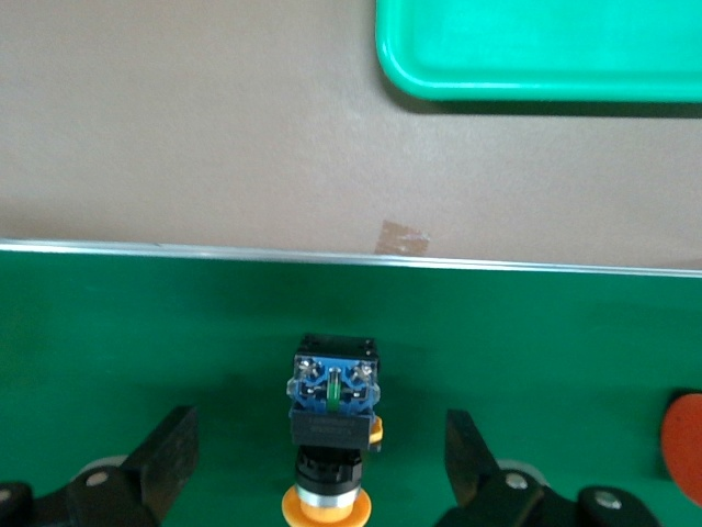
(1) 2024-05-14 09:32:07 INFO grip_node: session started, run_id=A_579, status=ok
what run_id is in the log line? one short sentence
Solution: The run_id is A_579.
(2) Would you say the spot at pixel 391,365 or the point at 332,401 is farther from the camera?
Solution: the spot at pixel 391,365
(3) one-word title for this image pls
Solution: Pushbutton
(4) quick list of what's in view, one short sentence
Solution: A push-button switch with a yellow cap, two black gripper fingers, a green surface with a metal edge, part of a green tray, and a red-orange round object.
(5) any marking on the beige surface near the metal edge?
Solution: a small brown tape-like patch
